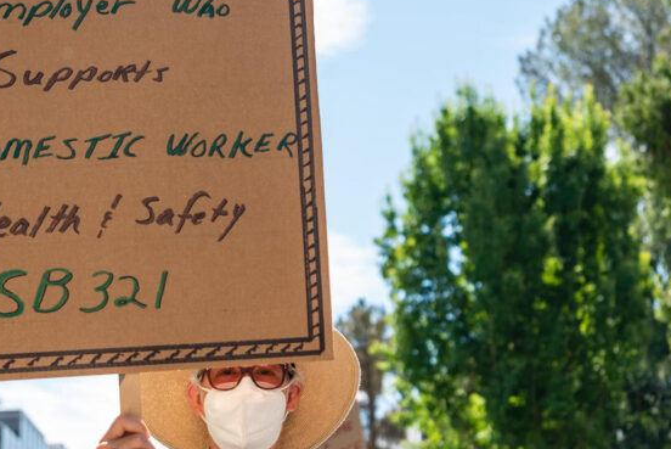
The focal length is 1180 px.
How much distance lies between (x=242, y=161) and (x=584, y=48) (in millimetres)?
40323

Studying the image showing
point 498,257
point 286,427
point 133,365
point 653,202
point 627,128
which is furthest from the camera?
point 653,202

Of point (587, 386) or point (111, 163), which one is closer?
point (111, 163)

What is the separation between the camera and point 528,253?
2869cm

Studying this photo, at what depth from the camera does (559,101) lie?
38099 mm

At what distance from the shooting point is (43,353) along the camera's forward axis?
264 cm

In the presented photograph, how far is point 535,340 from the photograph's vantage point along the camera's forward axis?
28.8 meters

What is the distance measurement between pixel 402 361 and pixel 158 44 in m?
27.2

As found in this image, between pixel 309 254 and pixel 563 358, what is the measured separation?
88.8 feet

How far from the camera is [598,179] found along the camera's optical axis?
30221 mm

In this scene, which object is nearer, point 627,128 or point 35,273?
point 35,273

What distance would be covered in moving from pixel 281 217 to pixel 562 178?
28006mm

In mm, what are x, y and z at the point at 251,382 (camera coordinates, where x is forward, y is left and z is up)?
(2910, 206, -387)

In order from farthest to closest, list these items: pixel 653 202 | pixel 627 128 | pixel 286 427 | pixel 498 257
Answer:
pixel 653 202
pixel 498 257
pixel 627 128
pixel 286 427

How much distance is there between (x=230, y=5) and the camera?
9.63ft

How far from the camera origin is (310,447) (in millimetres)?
3182

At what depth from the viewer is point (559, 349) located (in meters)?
28.7

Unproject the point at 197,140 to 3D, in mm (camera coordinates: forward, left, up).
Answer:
(2819, 322, 196)

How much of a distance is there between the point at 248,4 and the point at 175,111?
1.09 feet

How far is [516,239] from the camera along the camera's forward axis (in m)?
28.6

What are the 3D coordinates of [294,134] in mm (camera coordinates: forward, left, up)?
(2833, 95, 213)

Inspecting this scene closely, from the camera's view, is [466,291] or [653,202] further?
[653,202]

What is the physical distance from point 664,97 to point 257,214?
46.9 feet
